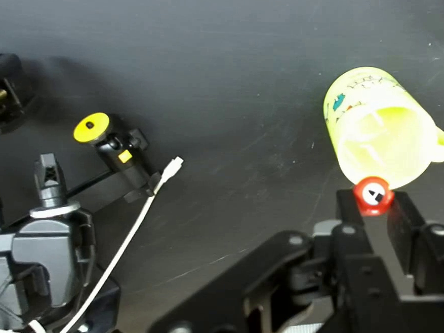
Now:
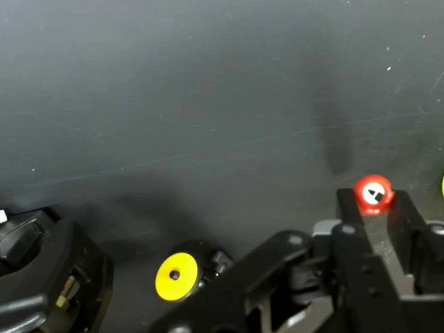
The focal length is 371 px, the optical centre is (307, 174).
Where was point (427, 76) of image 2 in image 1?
[305, 5]
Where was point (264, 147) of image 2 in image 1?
[176, 39]
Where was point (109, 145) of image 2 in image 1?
[55, 11]
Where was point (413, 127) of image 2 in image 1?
[296, 48]
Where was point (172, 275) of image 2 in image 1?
[87, 125]
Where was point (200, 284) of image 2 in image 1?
[112, 141]
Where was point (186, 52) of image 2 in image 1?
out of view
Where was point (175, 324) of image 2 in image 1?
on the gripper
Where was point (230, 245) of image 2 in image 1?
[146, 126]
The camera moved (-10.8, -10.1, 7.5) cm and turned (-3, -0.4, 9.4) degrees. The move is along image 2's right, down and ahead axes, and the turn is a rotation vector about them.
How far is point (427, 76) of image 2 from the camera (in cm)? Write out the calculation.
In image 1: (305, 5)
Lens distortion: small
Corrected for the turn = (305, 5) rotated by (3, 0.4, -9.4) degrees = (278, -16)
Shift in x = 278 - 427 = -149 px
Pixels from centre = 278 - 307 = -29 px
Depth = (focal length * move right - pixels from centre * move ahead) / shift = (371 * (-10.8) - (-29) * 7.5) / (-149) = (-4006.8 - (-217.5)) / (-149) = -3789.3 / (-149) = 25.4 cm
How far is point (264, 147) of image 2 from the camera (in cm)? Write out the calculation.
In image 1: (176, 39)
Lens distortion: small
Corrected for the turn = (176, 39) rotated by (3, 0.4, -9.4) degrees = (154, 41)
Shift in x = 154 - 264 = -110 px
Pixels from centre = 154 - 307 = -153 px
Depth = (focal length * move right - pixels from centre * move ahead) / shift = (371 * (-10.8) - (-153) * 7.5) / (-110) = (-4006.8 - (-1147.5)) / (-110) = -2859.3 / (-110) = 26.0 cm
